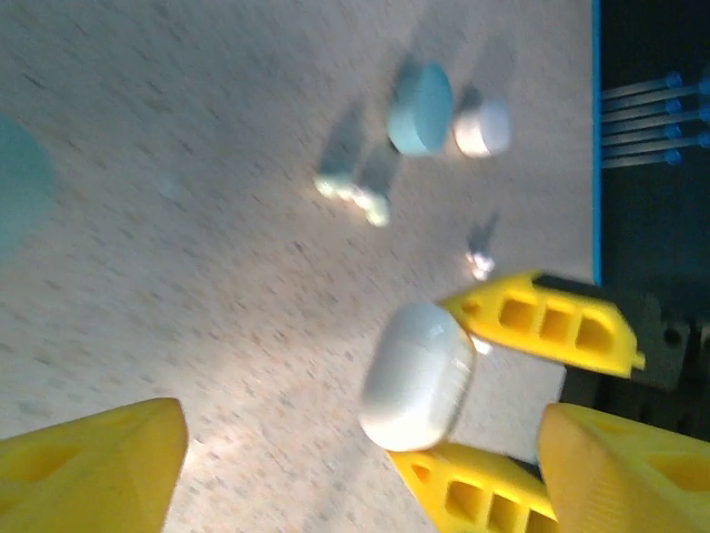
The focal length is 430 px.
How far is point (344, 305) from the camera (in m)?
0.252
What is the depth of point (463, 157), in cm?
35.1
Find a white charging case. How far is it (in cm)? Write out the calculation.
Position in the image: (419, 372)
Edge pixels: (393, 450), (442, 308)
Size in pixels = √((442 − 393)² + (450 − 308)²) = 150 px
Actual size ≈ 4.2 cm
Depth = focal length × actual size ÷ size in pixels = 430 × 4.2 ÷ 150 = 12.0 cm
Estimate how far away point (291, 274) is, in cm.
22.3
